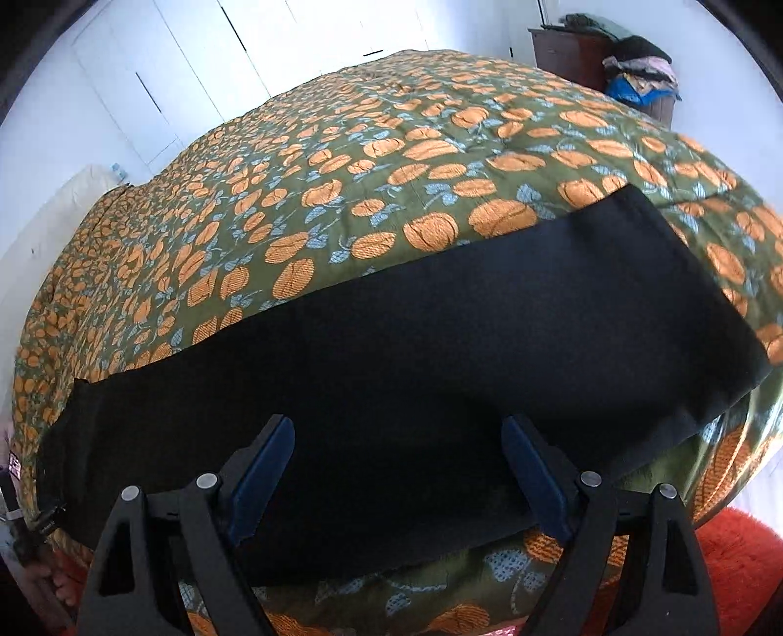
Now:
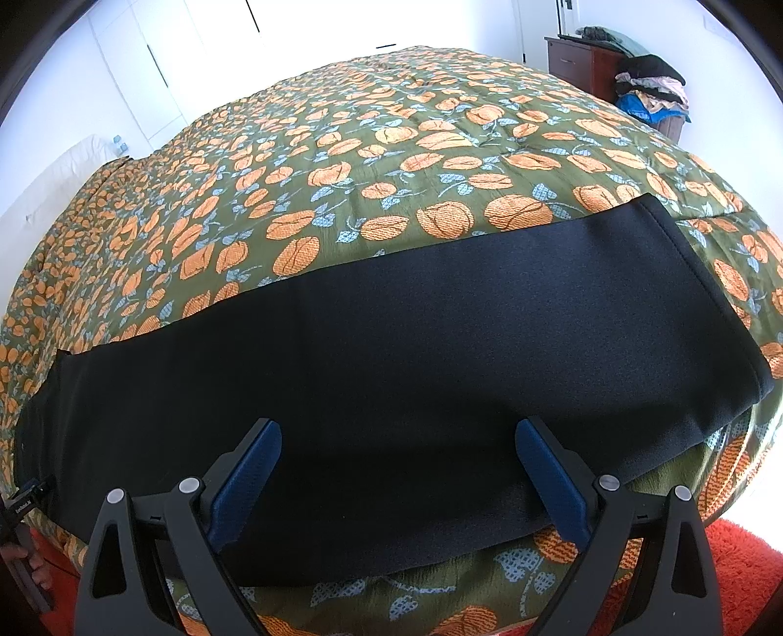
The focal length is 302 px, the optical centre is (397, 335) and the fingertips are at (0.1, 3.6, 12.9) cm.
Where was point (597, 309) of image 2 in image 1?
[581, 307]
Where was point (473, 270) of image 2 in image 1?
[458, 280]
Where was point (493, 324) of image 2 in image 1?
[477, 331]
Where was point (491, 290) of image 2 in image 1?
[475, 298]
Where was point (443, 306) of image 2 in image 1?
[430, 317]
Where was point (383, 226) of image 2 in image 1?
[373, 243]
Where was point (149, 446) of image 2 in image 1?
[167, 465]
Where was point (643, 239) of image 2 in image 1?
[627, 232]
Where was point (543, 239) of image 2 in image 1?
[526, 243]
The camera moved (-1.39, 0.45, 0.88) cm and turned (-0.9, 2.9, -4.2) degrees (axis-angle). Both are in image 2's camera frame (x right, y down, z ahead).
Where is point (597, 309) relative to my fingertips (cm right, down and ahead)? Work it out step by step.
In image 1: (581, 307)
Lens distortion: too large to triangulate
Estimated depth: about 13.1 cm
Right of the camera: about 10.4 cm
Down from the camera: about -1.3 cm
Offset = (right, down, depth) - fingertips = (10.4, -1.3, 13.1) - (0.1, 3.6, 12.9) = (10.3, -4.9, 0.2) cm
Between the fingers? no
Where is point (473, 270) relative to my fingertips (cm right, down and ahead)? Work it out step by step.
In image 1: (458, 280)
Lens distortion: small
Corrected for the turn = (458, 280) rotated by (0.9, -2.9, 4.2) degrees = (446, 280)
Shift in x = 446 - 473 = -27 px
Pixels from centre = 446 - 397 = 49 px
Depth = (focal length * move right - pixels from centre * move ahead) / shift = (302 * (-1.39) - 49 * 0.88) / (-27) = (-419.78 - 43.12) / (-27) = -462.9 / (-27) = 17.1 cm
Right of the camera: about 4.5 cm
Down from the camera: about -3.8 cm
Offset = (right, down, depth) - fingertips = (4.5, -3.8, 17.1) - (0.1, 3.6, 12.9) = (4.4, -7.4, 4.2) cm
Between the fingers? no
